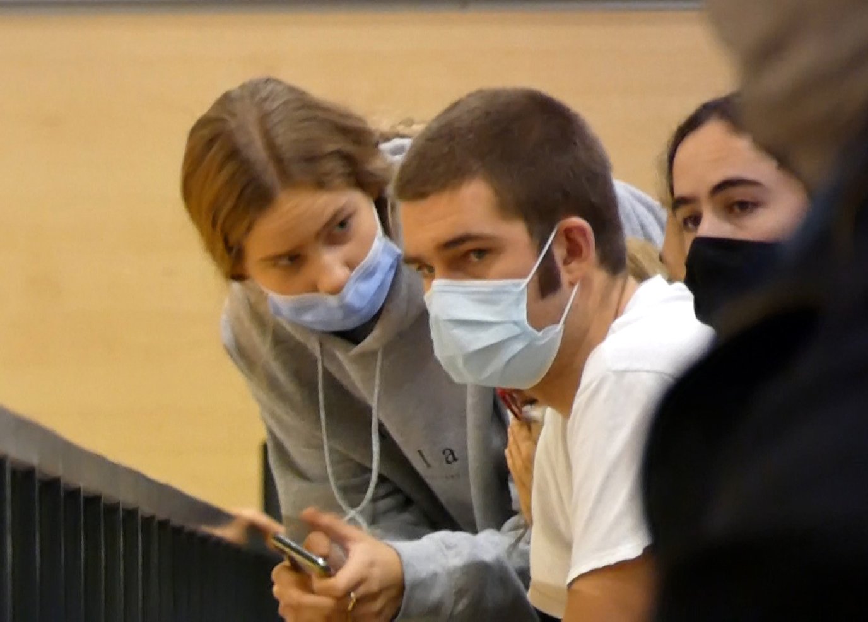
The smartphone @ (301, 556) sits 146.8 cm from the camera.
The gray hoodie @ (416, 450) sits 166.1 cm from the camera.
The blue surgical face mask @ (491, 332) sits 137.4 cm from the camera.
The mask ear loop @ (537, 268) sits 137.6 cm from the camera.
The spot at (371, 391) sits 166.5 cm from the camera.
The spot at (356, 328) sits 165.2 cm from the camera.
